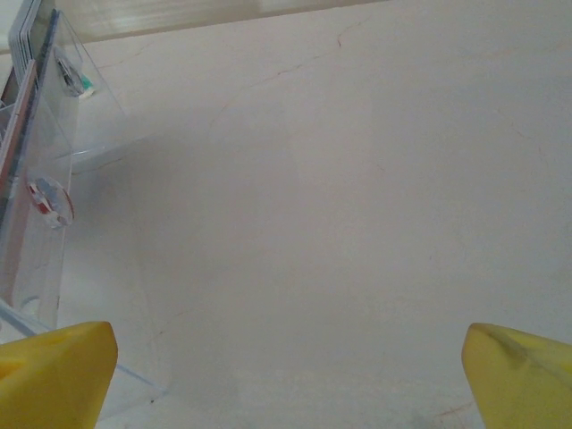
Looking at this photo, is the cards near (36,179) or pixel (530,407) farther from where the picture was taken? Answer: cards near (36,179)
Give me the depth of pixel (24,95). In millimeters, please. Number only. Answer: 155
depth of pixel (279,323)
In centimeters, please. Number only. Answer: 16.6
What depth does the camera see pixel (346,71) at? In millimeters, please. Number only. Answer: 290
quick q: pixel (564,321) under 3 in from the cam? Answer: no
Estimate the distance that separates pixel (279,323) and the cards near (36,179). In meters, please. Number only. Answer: 0.123
